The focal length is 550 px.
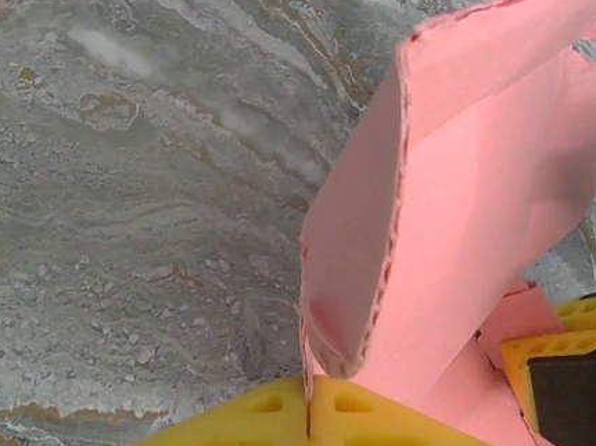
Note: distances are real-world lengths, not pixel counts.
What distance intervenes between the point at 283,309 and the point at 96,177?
8.9 centimetres

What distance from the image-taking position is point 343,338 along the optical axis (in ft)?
0.291

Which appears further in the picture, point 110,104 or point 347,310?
point 110,104

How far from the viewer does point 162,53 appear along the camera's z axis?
22.6cm

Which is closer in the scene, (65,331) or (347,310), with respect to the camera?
(347,310)

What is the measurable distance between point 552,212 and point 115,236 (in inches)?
6.42

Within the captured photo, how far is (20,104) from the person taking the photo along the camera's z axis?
192mm

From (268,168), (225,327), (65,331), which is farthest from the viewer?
(268,168)

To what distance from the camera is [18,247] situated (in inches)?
7.10

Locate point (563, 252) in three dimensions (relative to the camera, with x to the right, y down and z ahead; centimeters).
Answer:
(15.9, 1.8, 32.4)

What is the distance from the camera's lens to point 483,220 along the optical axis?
16.9 cm

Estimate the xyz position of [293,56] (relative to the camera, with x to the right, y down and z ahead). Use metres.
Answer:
(-0.002, -0.081, 0.261)

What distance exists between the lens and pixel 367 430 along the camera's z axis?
7.2 cm

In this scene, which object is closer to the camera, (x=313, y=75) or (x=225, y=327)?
(x=225, y=327)

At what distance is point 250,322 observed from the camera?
214 mm

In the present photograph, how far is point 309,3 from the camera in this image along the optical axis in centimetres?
27.6

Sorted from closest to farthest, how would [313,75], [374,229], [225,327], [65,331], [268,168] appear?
[374,229] < [65,331] < [225,327] < [268,168] < [313,75]

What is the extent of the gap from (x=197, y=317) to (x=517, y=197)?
121 mm

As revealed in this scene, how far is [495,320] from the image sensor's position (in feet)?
0.795

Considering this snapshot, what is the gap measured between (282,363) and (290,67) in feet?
0.449

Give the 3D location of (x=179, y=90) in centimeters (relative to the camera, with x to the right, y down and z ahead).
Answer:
(-4.9, -5.5, 22.6)

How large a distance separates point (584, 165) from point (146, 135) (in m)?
0.170
